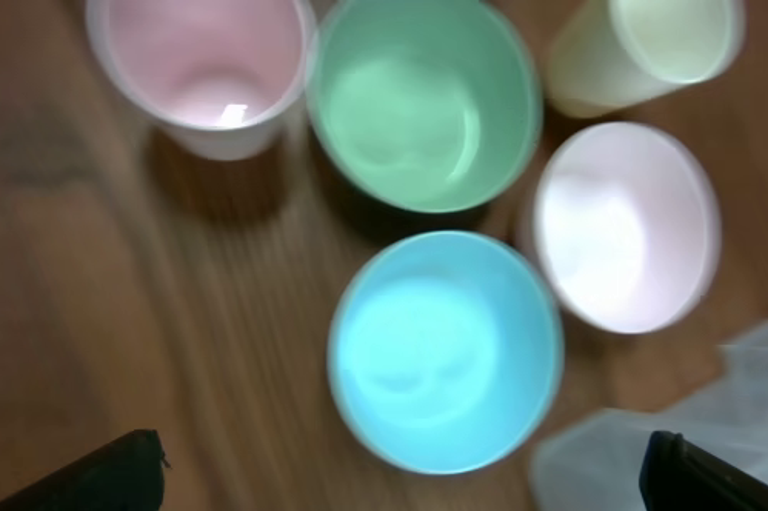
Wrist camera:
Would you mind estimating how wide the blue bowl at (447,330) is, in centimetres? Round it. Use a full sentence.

The real-world width of the blue bowl at (447,330) is close to 12 cm.

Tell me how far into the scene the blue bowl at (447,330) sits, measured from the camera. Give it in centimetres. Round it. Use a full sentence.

The camera is separated from the blue bowl at (447,330) by 29 cm.

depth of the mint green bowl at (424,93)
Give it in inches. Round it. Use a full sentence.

Relative to the camera, the mint green bowl at (424,93) sits at a depth of 12 in.

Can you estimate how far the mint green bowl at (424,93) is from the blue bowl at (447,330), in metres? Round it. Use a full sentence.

The 3D distance between the blue bowl at (447,330) and the mint green bowl at (424,93) comes to 0.14 m.

